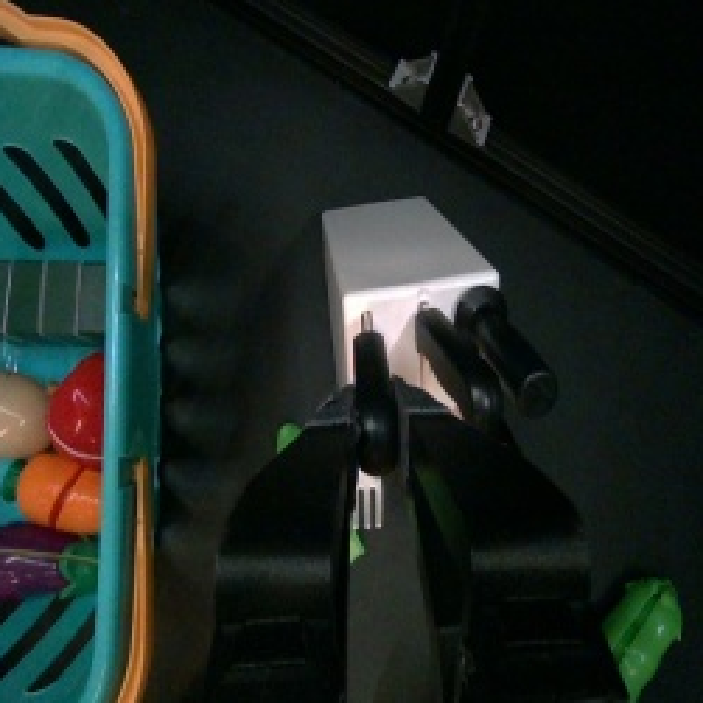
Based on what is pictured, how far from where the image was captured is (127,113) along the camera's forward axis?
0.675 feet

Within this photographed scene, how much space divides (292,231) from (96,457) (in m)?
0.175

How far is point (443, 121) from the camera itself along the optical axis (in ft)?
1.065

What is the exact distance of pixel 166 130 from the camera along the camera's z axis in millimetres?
343

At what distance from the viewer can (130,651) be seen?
0.177 metres

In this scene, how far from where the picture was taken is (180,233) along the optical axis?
33.3 centimetres

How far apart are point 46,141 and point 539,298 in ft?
1.083

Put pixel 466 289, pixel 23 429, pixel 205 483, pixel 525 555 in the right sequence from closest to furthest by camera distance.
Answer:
pixel 525 555 < pixel 466 289 < pixel 23 429 < pixel 205 483

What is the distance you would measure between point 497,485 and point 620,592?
0.993 ft

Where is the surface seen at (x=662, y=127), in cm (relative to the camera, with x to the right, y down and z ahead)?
(18.5, -10.0, 25.9)

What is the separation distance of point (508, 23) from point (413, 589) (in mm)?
280

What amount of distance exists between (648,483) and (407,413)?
0.294 metres

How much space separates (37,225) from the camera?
28.7cm

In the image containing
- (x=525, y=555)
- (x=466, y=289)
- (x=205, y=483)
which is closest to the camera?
(x=525, y=555)

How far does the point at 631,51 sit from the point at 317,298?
0.220 metres

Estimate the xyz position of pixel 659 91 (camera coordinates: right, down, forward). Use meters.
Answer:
(0.173, -0.109, 0.243)

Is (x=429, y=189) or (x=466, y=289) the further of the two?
(x=429, y=189)

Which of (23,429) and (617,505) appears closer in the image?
(23,429)

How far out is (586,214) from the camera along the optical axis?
328 millimetres

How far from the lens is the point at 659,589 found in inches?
11.63

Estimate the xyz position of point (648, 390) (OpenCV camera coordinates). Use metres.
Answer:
(0.225, 0.022, 0.330)

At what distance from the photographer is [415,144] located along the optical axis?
0.348 meters
